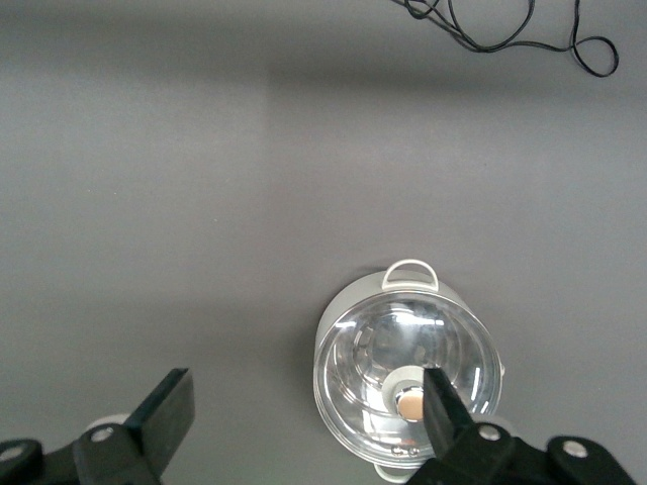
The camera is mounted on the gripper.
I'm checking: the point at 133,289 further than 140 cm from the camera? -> No.
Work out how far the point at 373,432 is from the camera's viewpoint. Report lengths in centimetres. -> 51.9
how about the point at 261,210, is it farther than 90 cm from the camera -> No.
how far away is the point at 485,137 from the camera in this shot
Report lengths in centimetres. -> 58.7
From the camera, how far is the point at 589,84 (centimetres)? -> 57.5
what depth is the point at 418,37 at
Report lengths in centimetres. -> 57.2
